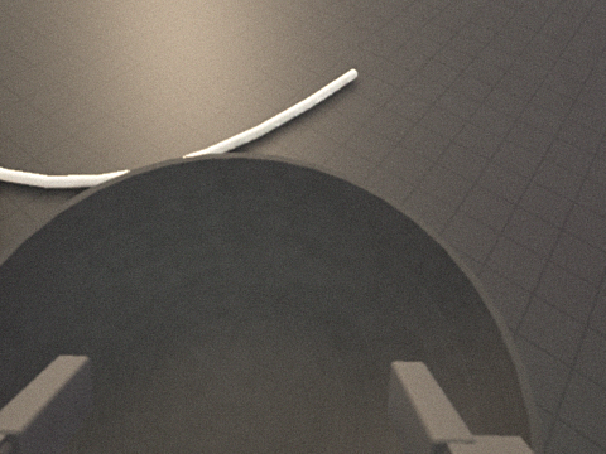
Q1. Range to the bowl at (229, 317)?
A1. I'd say 0.176 m.

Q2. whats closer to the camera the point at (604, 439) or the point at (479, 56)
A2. Going with the point at (604, 439).

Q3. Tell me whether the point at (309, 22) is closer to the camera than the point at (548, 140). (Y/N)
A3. N

